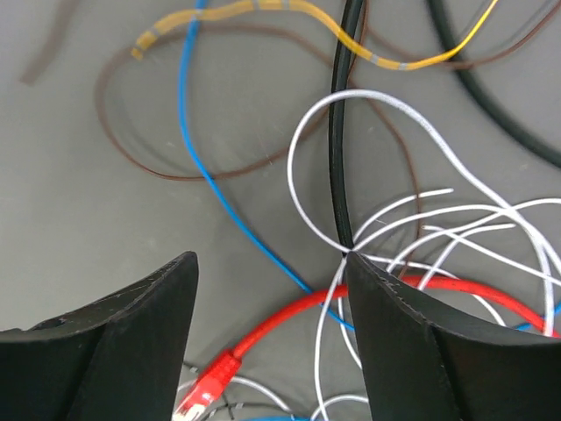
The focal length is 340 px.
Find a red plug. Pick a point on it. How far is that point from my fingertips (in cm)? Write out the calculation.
Where the fingertips would meet: at (271, 260), depth: about 14.9 cm
Red plug: at (213, 381), depth: about 17.1 cm
Ahead = object depth - fingertip depth = 17.1 - 14.9 = 2.2 cm
Right of the fingertips: about -3.0 cm
Down from the fingertips: about 6.4 cm
Total distance = sqrt(ahead^2 + right^2 + down^2) = sqrt(2.2^2 + (-3.0)^2 + 6.4^2) = 7.4 cm
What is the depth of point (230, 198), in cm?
16.9
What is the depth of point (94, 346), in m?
0.063
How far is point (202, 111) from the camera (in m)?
0.163
